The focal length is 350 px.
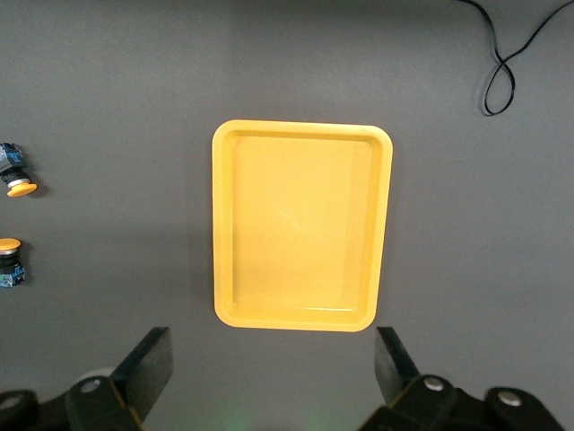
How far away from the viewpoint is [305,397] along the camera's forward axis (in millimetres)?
639

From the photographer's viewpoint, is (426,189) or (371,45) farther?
(426,189)

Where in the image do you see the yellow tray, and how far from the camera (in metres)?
[300, 224], 0.561 metres

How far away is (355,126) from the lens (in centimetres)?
50.3

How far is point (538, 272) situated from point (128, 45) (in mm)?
740

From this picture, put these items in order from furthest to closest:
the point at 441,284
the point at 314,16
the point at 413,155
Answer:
1. the point at 441,284
2. the point at 413,155
3. the point at 314,16

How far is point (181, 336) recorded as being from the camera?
0.616 meters

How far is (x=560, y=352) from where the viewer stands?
604 millimetres

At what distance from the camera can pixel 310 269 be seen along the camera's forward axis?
57.9 cm

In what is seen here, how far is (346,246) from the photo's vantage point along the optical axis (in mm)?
568

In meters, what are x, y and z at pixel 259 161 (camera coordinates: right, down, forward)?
(-0.046, -0.086, 0.539)

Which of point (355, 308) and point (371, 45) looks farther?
point (355, 308)

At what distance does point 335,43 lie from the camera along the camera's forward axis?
1.638 ft

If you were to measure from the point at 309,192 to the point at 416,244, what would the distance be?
195 mm

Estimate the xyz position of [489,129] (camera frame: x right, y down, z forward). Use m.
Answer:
(0.302, -0.132, 0.521)

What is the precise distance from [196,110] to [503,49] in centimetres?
45.7

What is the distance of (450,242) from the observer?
564 mm

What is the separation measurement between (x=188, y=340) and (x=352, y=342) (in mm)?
292
